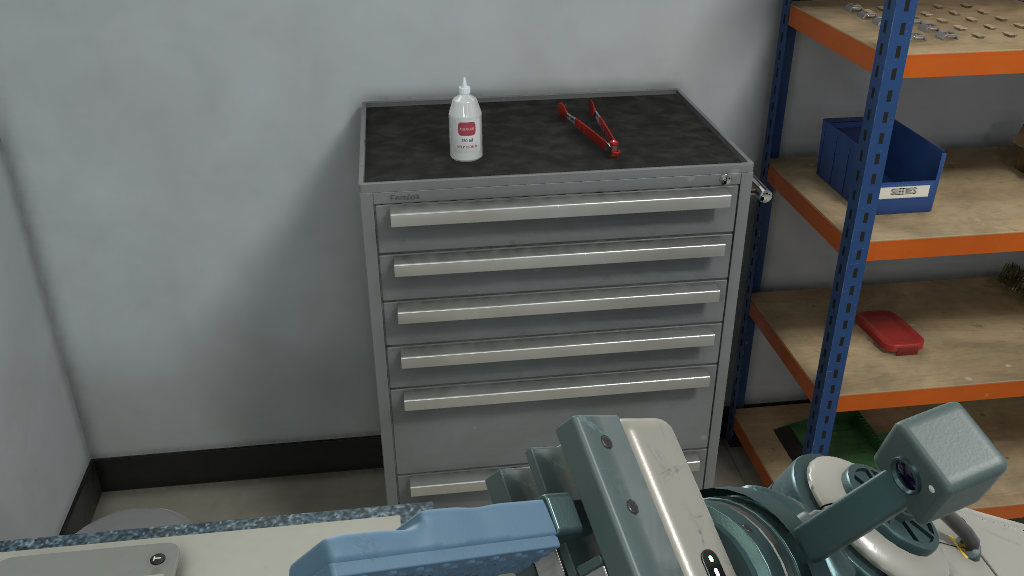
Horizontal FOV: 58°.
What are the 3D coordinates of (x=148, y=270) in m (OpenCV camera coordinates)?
(-0.808, -0.039, 2.059)

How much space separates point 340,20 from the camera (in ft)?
6.095

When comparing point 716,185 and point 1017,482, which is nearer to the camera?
point 716,185

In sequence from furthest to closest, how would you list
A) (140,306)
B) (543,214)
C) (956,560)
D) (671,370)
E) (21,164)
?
(140,306), (21,164), (671,370), (543,214), (956,560)

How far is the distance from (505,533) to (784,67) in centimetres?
193.9

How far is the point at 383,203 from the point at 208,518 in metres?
1.101

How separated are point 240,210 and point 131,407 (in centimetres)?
59.1

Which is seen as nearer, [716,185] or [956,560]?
[956,560]

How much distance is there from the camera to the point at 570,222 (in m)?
1.612

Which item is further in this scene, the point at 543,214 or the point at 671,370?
the point at 671,370

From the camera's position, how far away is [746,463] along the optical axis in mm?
2400

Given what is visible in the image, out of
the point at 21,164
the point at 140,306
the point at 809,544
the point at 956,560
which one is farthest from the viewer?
the point at 140,306

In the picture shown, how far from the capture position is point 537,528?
0.257m

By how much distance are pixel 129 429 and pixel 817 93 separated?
1797 mm

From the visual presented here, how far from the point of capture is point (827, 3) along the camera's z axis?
75.51 inches

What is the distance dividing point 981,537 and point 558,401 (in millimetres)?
1409

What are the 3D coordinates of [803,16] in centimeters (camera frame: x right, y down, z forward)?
(58.5, -54.4, 185.8)

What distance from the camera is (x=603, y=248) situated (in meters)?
1.620

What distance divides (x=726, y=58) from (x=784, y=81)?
14.3 centimetres

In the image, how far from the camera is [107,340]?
6.979 ft

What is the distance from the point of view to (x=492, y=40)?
191.6 cm

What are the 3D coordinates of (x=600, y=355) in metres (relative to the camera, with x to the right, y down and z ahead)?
(0.167, 0.128, 1.753)

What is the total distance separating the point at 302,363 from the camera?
222.4cm
